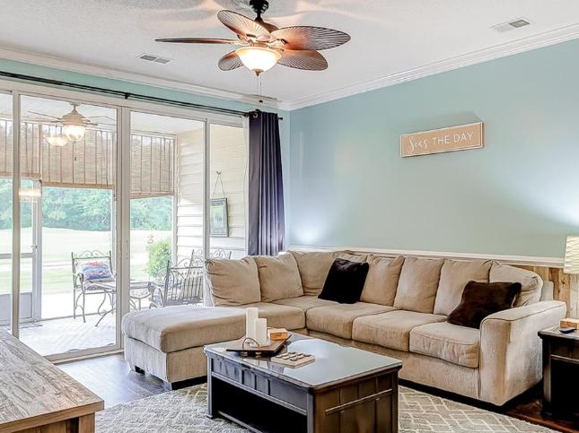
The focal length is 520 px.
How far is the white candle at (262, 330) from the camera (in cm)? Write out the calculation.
Endpoints: (259, 317), (262, 345)
Actual span ≈ 17.3 cm
Apparent span = √((262 - 259)² + (345 - 317)²) = 28 px
Distance from the camera = focal length · actual span / apparent span = 520 · 17.3 / 28 = 321.3 cm
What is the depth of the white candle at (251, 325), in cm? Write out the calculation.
Endpoints: (252, 307), (250, 338)
Actual span ≈ 19.5 cm
Apparent span = √((252 - 250)² + (338 - 307)²) = 31 px
Distance from the camera = focal length · actual span / apparent span = 520 · 19.5 / 31 = 327.1 cm
